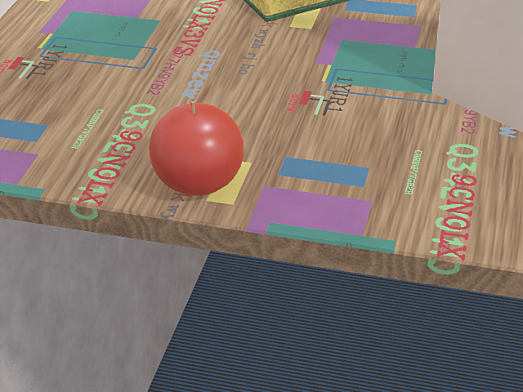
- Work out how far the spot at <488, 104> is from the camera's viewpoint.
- 90.6 centimetres
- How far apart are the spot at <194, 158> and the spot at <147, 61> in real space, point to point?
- 24.6 centimetres
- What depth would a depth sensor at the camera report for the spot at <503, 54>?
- 86.7 centimetres
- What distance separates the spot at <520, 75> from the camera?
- 86.5 centimetres
